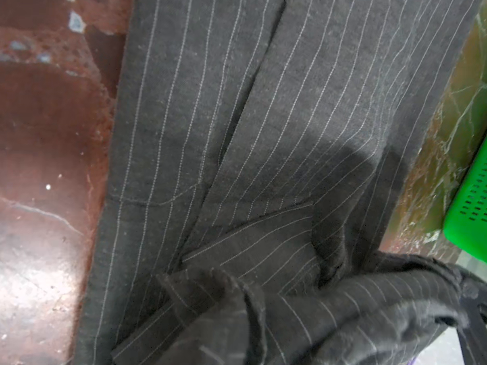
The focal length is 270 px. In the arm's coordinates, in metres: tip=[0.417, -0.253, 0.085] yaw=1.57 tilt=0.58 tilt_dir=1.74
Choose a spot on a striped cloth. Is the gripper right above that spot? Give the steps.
Striped cloth: pixel (292, 53)
Going straight down, the gripper lands at: (158, 256)
Error right in the image: about 0.074 m
Error up in the image: about 0.092 m
Image right, in the arm's axes = (cos(yaw), sin(yaw)) = (cos(1.57), sin(1.57)) = (0.001, 1.000)
Image up, in the arm's axes = (-sin(yaw), cos(yaw)) = (-1.000, 0.001)
Move = error right * image right + error up * image up = 0.074 * (0.001, 1.000) + 0.092 * (-1.000, 0.001) = (-0.092, 0.074) m
Target = tip + move = (0.417, -0.253) + (-0.092, 0.074) = (0.325, -0.179) m
Distance to move = sqrt((-0.092)^2 + 0.074^2) = 0.118 m
Lined up (within 0.02 m)? 0.118 >= 0.02, so no
